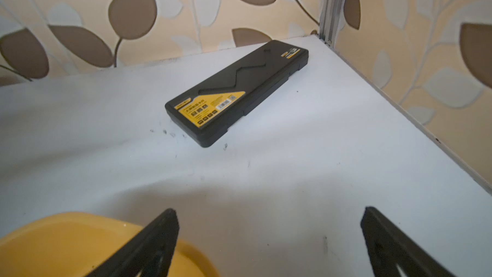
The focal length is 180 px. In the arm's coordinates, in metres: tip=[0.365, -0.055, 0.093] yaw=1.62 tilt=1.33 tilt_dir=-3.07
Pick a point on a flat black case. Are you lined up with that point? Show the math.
Flat black case: at (238, 90)
Going straight down, the gripper lands at: (273, 264)
Gap right in the picture ≈ -0.045 m
Gap up in the picture ≈ 0.179 m
Picture right, in the arm's axes = (cos(yaw), sin(yaw)) = (cos(1.62), sin(1.62)) = (-0.049, 0.999)
Picture up, in the arm's axes = (-sin(yaw), cos(yaw)) = (-0.999, -0.049)
Move = gap right × picture right + gap up × picture up = -0.045 × (-0.049, 0.999) + 0.179 × (-0.999, -0.049) = (-0.177, -0.054) m
New position = tip + move = (0.365, -0.055) + (-0.177, -0.054) = (0.188, -0.109) m
Length of the move = √((-0.177)² + (-0.054)²) = 0.185 m
Lined up (within 0.02 m)? 0.185 ≥ 0.02, so no
